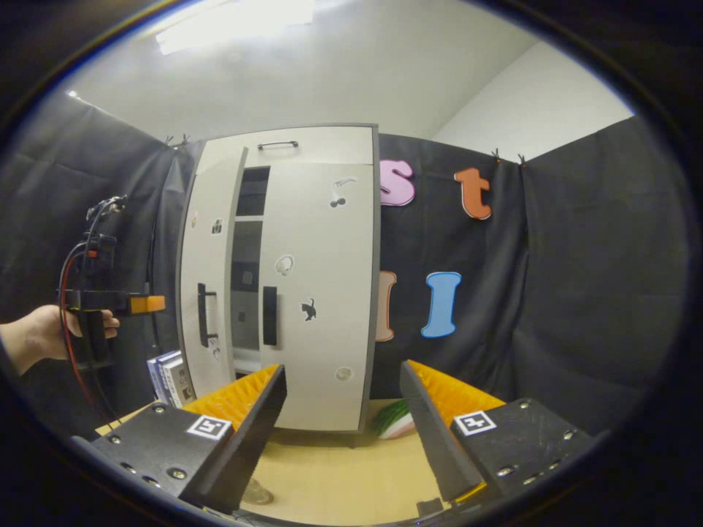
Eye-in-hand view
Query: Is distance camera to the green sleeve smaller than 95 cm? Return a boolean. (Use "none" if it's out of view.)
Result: none
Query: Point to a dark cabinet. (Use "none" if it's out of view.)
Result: none
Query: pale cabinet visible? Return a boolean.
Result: True
